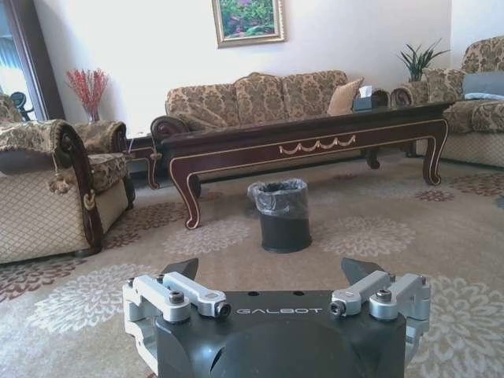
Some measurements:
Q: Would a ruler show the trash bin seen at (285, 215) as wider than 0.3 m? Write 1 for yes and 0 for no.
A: 0
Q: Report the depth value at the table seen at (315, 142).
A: 1.76 m
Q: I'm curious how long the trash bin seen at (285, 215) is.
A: 0.33 m
